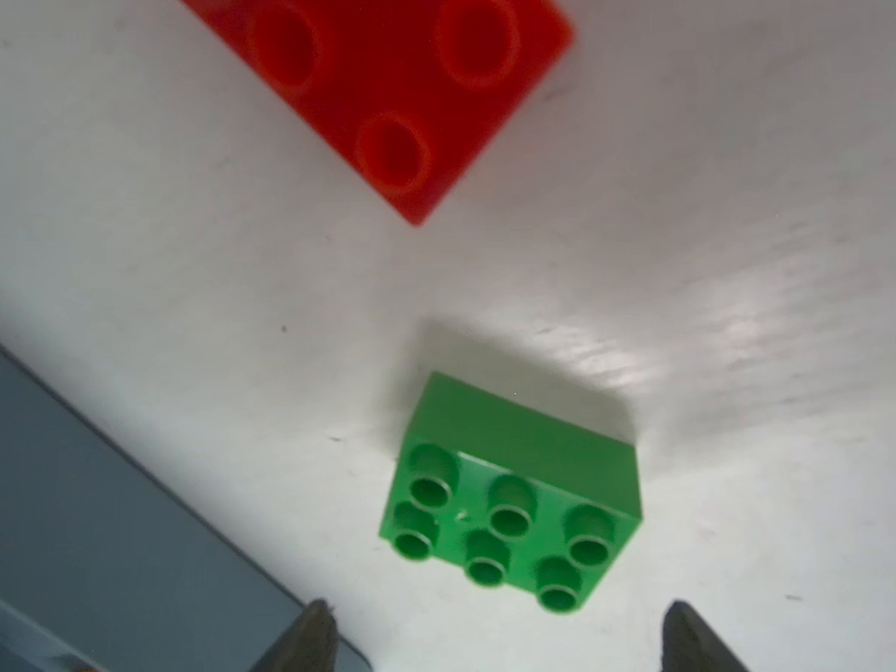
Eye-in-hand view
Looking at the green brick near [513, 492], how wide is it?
4.6 centimetres
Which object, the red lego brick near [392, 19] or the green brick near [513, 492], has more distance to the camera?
the green brick
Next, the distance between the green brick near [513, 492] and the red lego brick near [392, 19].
7.2 centimetres
